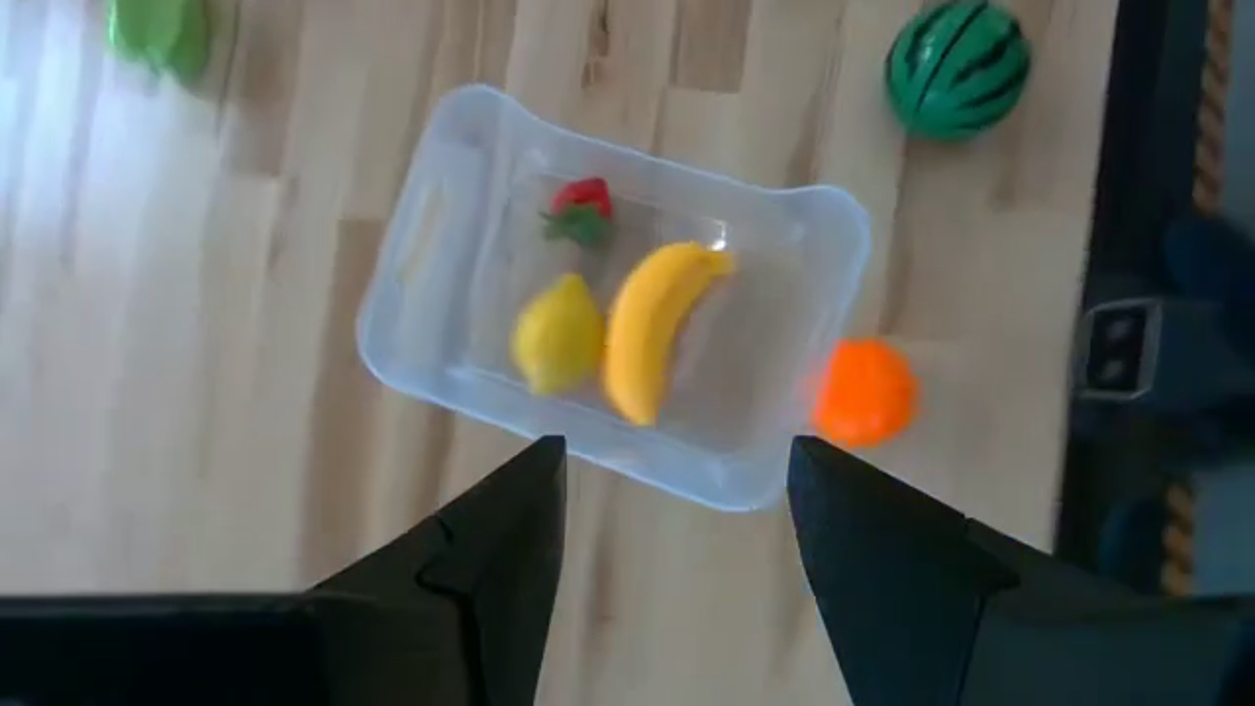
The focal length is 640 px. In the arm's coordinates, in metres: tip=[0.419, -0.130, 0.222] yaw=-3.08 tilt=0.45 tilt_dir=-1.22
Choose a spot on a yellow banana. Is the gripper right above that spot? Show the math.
Yellow banana: at (657, 326)
Spot straight below the gripper: (714, 431)
Error right in the image ≈ -0.026 m
Error up in the image ≈ 0.052 m
Image right, in the arm's axes = (cos(yaw), sin(yaw)) = (cos(-3.08), sin(-3.08)) = (-0.998, -0.062)
Image up, in the arm's axes = (-sin(yaw), cos(yaw)) = (0.062, -0.998)
Move = error right · image right + error up · image up = -0.026 · (-0.998, -0.062) + 0.052 · (0.062, -0.998) = (0.029, -0.050) m
Goal = tip + move = (0.419, -0.130) + (0.029, -0.050) = (0.448, -0.180) m
Distance to move = √(0.029² + (-0.050)²) = 0.058 m
Lined up (within 0.02 m)? 0.058 ≥ 0.02, so no
